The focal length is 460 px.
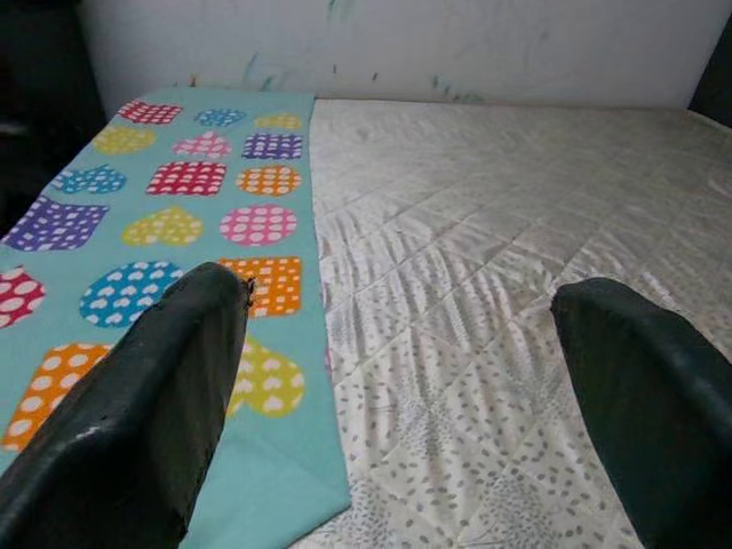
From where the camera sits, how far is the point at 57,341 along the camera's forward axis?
0.55 metres

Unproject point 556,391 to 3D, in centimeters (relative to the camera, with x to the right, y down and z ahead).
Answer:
(21.5, 13.7, 52.6)

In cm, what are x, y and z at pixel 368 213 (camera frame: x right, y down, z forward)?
(0.5, -10.1, 83.6)

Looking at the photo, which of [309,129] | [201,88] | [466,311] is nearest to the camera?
[466,311]

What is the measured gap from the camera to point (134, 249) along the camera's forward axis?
2.329ft

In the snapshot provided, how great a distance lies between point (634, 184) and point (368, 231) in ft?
2.06

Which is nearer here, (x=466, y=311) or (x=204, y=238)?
(x=466, y=311)

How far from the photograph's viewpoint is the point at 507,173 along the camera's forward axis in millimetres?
1013

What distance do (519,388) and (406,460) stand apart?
0.535 feet

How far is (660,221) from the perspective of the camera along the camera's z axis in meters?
0.88

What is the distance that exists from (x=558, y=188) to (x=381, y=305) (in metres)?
0.55

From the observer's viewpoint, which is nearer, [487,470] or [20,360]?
[487,470]

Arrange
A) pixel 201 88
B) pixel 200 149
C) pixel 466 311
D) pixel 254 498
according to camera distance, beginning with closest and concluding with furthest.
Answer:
pixel 254 498 → pixel 466 311 → pixel 200 149 → pixel 201 88

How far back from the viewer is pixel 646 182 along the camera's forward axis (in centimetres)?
102.4

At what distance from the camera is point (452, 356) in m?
0.56

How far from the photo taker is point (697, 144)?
49.21 inches

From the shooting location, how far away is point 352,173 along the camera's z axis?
970 millimetres

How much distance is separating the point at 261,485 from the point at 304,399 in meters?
0.10

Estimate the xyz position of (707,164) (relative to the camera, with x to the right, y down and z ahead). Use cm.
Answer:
(83.4, -25.9, 114.1)

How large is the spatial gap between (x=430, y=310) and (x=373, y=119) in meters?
0.77

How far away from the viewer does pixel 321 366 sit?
53.8 centimetres

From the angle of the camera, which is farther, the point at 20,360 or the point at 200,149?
the point at 200,149

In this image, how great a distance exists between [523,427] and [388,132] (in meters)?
0.86
